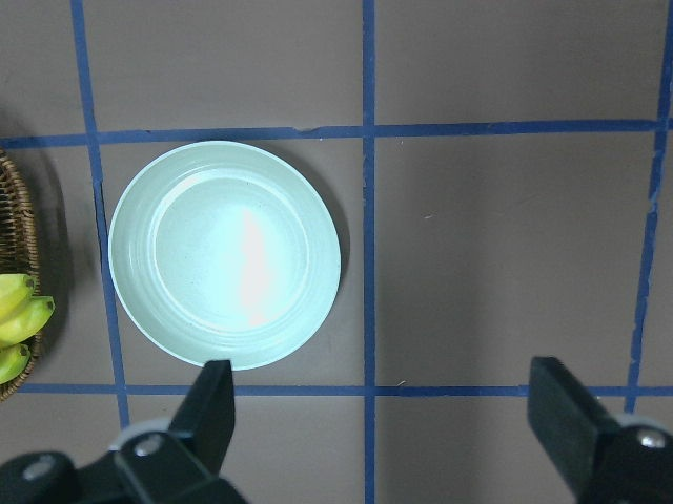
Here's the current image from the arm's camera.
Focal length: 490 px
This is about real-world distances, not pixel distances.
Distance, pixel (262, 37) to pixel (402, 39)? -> Approximately 11.4 cm.
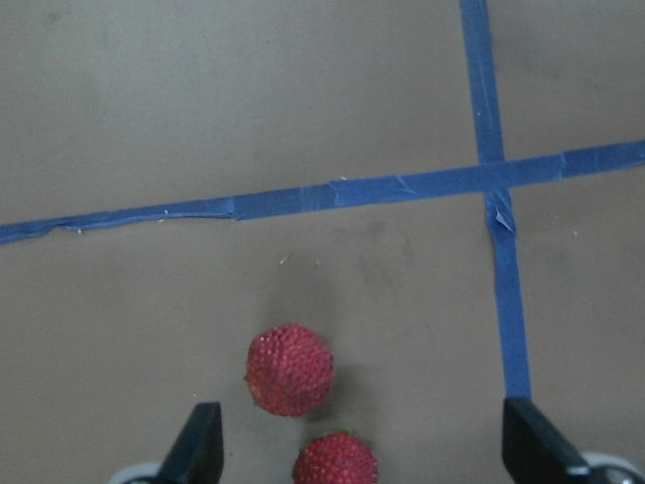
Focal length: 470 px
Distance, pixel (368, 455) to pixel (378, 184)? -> Approximately 10.1 cm.
